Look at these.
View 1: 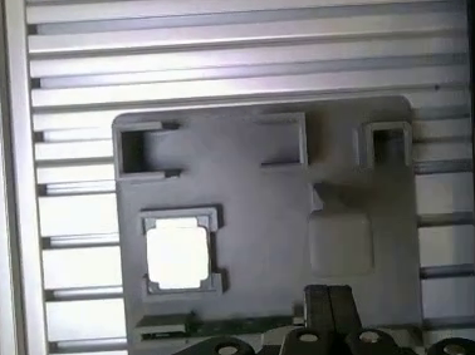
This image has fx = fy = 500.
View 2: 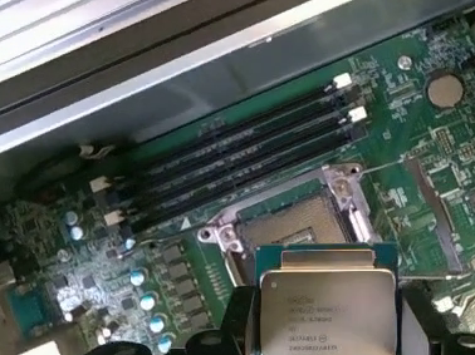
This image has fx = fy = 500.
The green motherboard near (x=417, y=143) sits 0.28 m from the camera.
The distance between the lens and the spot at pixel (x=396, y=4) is 0.21 m.
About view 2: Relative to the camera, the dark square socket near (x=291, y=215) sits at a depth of 0.29 m.
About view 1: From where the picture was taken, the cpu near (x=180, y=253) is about 0.35 m away.
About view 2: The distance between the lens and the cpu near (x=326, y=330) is 0.14 m.
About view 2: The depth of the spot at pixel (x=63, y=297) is 0.31 m.
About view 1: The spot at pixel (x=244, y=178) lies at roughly 0.35 m from the camera.
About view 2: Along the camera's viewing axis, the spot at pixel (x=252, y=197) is 0.29 m out.
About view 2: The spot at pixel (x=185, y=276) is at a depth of 0.30 m.
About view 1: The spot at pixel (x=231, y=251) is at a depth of 0.36 m.
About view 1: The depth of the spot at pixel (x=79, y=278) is 0.38 m.
